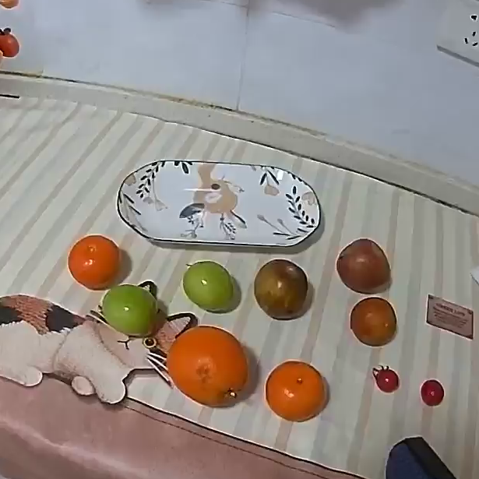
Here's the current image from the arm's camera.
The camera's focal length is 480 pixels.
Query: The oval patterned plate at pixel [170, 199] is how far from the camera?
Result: 652 mm
